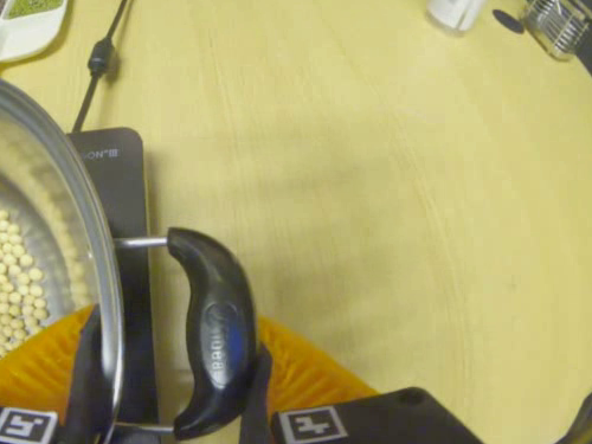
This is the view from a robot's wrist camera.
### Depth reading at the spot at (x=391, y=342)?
0.244 m

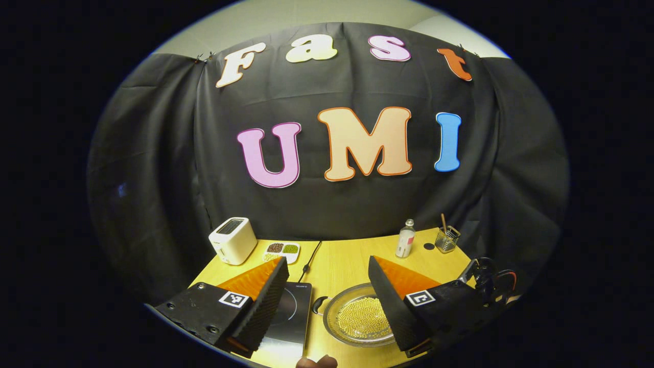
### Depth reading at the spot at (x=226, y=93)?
0.563 m

